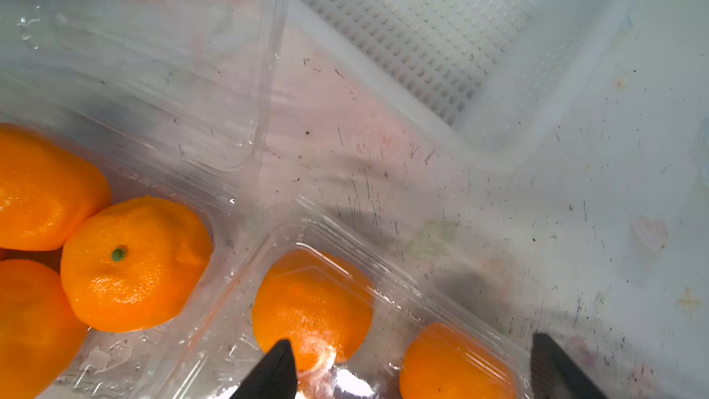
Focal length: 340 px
(1) Alignment check: must the orange near (139, 252) move left or right in the picture to be in line with the fixed gripper?
Solution: Right
(2) Does the container near (203, 371) lie more than 15 centimeters away from the gripper's fingertips in a direct line? Answer yes or no.
Solution: Yes
